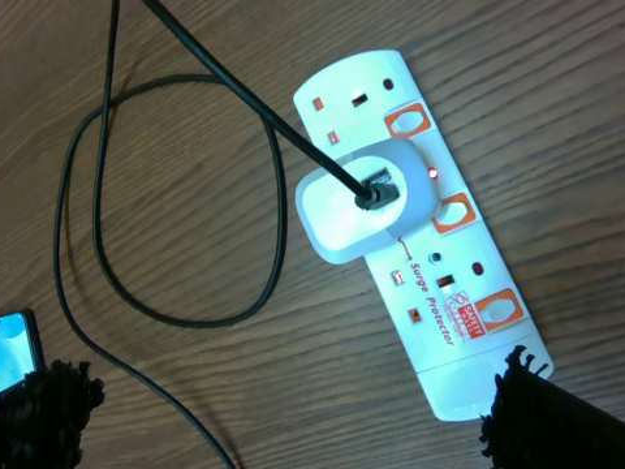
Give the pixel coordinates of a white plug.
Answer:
(352, 207)

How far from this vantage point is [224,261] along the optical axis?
0.989 ft

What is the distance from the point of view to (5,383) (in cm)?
38.1

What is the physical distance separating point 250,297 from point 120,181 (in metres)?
0.146

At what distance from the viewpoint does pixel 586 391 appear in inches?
8.94

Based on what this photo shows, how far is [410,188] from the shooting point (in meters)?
0.197

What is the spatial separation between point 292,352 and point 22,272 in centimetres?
27.5

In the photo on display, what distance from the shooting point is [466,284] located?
0.725 ft

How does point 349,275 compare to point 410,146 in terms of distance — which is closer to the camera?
point 410,146

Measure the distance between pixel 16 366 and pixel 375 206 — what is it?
0.375 m

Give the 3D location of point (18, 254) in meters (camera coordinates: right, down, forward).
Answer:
(-0.274, 0.019, 0.380)

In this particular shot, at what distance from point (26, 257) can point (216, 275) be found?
207mm

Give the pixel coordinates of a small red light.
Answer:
[432,170]

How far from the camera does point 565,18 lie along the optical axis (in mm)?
223

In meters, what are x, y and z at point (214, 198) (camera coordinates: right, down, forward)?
(-0.071, -0.026, 0.302)

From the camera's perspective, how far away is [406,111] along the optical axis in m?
0.230

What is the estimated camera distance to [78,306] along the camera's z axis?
355 millimetres

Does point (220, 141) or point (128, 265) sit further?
point (128, 265)

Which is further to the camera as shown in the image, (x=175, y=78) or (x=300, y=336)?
(x=175, y=78)
